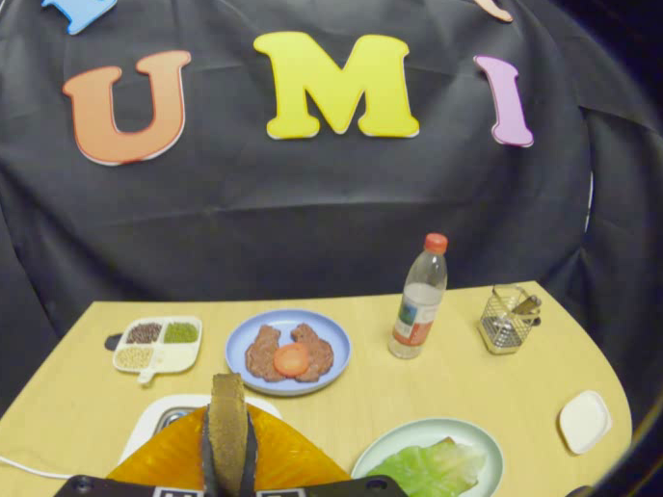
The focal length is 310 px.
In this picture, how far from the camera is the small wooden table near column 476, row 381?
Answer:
44.5 centimeters
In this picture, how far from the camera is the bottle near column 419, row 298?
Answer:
46.0 centimeters
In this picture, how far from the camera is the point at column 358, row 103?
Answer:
66.3 centimeters
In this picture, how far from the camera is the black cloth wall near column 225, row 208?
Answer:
68.9 centimeters
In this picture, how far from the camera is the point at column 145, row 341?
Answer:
46.8 centimeters
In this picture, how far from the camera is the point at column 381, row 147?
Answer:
71.3 centimeters
